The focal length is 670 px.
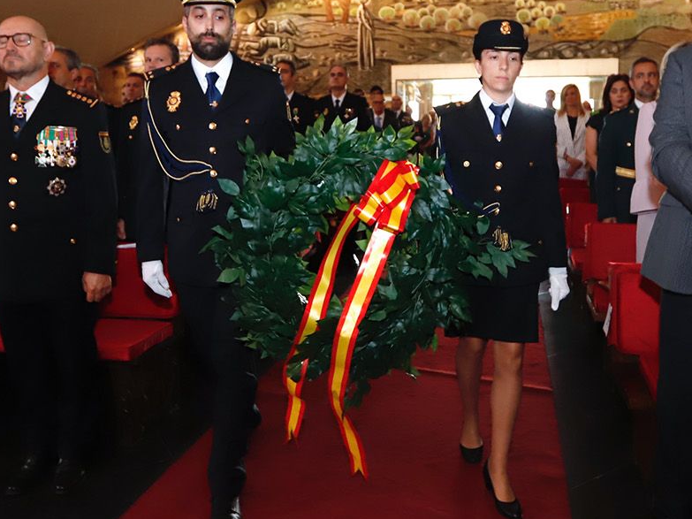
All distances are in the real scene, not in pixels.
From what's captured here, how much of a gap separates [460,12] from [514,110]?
15971mm

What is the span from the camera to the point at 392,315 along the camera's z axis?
2094 mm

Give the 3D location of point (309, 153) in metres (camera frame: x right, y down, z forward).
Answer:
(-0.11, -0.34, 2.06)

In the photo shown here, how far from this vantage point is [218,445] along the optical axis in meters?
2.50

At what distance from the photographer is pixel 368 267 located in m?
1.95

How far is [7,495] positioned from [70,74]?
3.00 m

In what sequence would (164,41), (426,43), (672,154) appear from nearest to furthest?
(672,154)
(164,41)
(426,43)

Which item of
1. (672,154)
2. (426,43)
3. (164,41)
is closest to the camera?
(672,154)

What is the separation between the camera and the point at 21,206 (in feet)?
8.87

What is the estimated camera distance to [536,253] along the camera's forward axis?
97.9 inches

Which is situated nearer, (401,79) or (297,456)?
(297,456)

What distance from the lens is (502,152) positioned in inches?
97.0

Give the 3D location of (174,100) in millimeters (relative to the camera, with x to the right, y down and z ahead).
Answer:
(-640, -601, 2457)

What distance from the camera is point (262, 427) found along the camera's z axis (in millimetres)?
3424

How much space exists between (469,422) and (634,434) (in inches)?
28.0

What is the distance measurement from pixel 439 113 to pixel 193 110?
3.17ft

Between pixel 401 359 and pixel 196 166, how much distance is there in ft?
3.27

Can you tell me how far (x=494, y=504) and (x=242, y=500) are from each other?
3.20 feet

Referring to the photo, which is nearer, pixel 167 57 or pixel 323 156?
pixel 323 156

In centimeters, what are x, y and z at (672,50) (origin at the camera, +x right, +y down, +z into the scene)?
(113, -72, 222)

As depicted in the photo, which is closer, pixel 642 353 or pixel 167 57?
pixel 642 353

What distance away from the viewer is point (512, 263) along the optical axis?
2.18 m

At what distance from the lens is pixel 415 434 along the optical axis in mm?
3309
